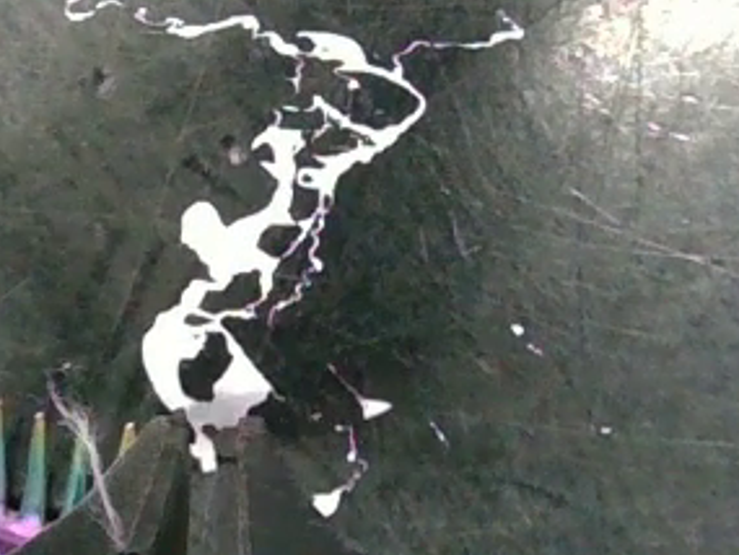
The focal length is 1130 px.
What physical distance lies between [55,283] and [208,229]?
2.3 centimetres

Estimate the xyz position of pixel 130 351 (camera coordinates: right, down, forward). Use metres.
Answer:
(-0.032, 0.010, 0.149)

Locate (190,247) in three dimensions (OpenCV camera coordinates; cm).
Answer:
(-2.3, -0.4, 14.0)

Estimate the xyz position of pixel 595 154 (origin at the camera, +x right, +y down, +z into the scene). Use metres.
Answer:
(0.025, -0.014, 0.131)

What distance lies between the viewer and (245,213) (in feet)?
0.451

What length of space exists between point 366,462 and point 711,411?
4.5 cm

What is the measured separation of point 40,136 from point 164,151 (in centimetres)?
1.6

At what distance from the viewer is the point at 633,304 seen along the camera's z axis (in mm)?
140

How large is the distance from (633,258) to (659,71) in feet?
0.075

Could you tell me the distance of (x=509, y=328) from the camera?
143mm

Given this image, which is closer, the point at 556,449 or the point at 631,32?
the point at 631,32

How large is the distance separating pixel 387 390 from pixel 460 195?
0.097 ft

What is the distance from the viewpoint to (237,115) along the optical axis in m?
0.131

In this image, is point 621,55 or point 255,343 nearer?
point 621,55

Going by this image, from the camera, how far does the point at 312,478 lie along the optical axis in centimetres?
15.7

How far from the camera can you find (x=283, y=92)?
0.130 m

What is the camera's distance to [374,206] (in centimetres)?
13.6

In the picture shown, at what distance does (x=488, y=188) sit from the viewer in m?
0.134

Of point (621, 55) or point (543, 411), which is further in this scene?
point (543, 411)

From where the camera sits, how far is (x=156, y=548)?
0.118m
